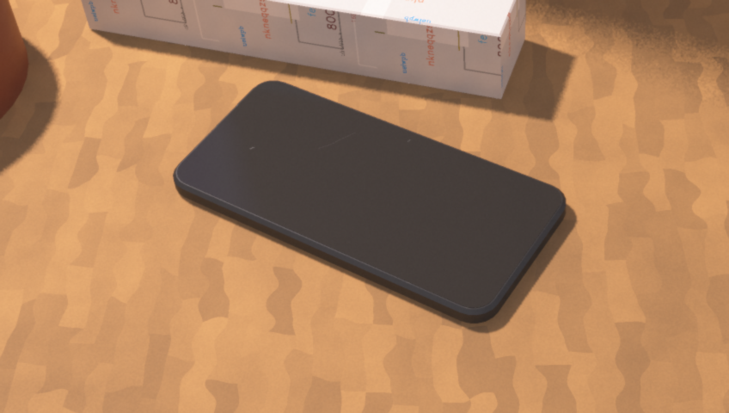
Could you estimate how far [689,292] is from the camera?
0.481 meters

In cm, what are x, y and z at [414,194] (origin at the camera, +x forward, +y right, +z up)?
(51.4, 2.0, 0.5)

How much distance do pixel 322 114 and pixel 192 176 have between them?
6.2 cm

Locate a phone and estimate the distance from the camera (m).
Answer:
(374,199), 0.515 m

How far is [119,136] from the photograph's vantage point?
1.848ft

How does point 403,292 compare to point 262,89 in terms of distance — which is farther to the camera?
point 262,89

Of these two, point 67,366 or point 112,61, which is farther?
point 112,61

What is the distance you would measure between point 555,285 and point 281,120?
5.50 inches

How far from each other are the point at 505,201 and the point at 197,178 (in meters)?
0.125

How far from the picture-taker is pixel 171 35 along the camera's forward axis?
1.965 ft

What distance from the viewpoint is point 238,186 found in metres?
0.525

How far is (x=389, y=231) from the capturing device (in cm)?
50.2

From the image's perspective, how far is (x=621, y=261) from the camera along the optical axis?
0.493m

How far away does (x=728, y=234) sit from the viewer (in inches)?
19.62

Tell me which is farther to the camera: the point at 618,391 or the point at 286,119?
the point at 286,119

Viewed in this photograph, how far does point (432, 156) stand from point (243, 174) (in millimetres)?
77

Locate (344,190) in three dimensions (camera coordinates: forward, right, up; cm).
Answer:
(51.9, -0.8, 0.6)

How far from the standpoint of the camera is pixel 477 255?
0.491m
